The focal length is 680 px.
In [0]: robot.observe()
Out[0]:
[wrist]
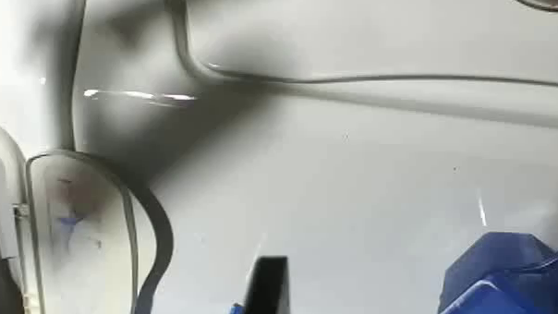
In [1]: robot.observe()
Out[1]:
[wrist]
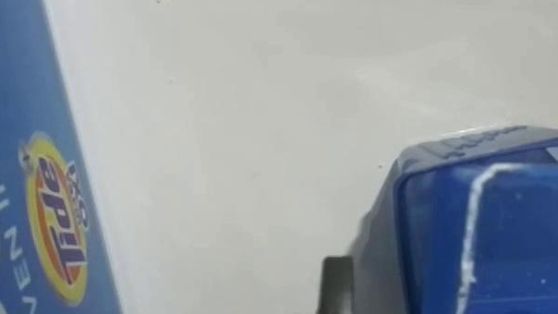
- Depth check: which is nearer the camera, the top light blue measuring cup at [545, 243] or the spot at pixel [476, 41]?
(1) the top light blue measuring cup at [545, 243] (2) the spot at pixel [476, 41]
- 1
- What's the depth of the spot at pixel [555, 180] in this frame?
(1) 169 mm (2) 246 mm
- 1
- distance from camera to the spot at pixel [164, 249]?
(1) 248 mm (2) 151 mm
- 1
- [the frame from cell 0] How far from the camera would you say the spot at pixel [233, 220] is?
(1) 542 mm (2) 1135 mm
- 1
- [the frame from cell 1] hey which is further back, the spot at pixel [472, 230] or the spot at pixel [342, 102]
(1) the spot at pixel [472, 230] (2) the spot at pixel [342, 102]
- 2
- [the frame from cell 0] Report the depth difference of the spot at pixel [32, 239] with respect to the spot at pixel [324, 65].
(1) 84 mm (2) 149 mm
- 1
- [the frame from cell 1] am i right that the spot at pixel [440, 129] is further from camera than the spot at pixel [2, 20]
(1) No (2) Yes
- 2
